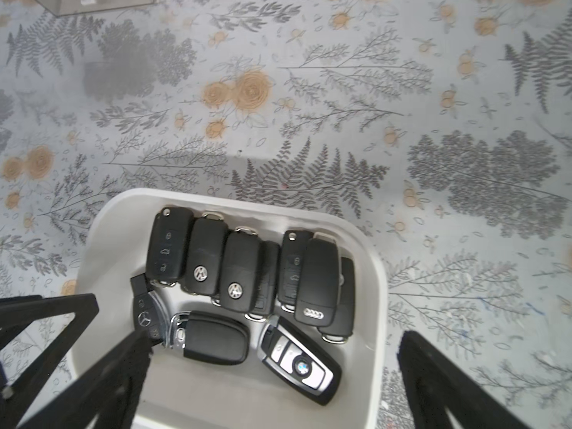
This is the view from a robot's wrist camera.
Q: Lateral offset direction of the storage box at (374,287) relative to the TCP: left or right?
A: right
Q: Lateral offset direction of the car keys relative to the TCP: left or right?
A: left
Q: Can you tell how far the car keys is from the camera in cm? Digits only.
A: 24.3
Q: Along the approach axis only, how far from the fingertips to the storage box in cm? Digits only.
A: 7.8
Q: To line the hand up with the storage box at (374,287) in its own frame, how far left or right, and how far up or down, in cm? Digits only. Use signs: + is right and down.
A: (7.2, 4.9)
